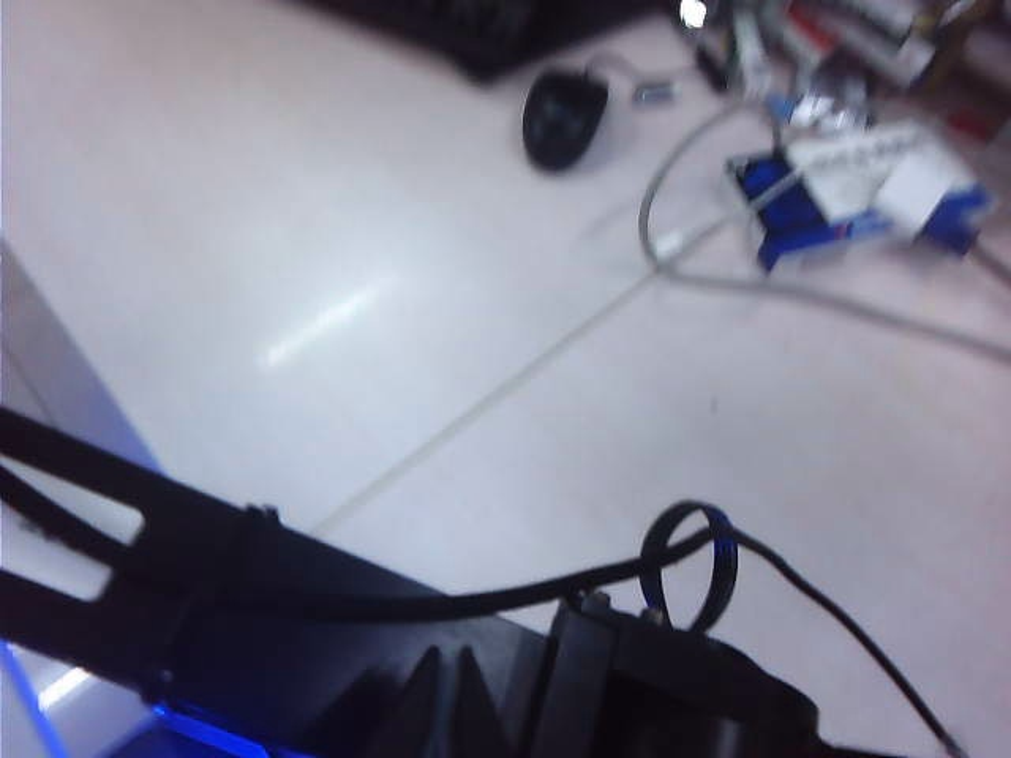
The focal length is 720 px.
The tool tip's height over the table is 31.7 centimeters.
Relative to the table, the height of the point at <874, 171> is 2.4 centimeters.
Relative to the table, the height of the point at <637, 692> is 27.0 centimeters.
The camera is 41.9 centimeters above the table.
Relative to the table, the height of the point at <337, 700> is 27.7 centimeters.
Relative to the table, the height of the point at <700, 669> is 27.0 centimeters.
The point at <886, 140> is 2.4 centimeters above the table.
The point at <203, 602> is 28.4 centimeters above the table.
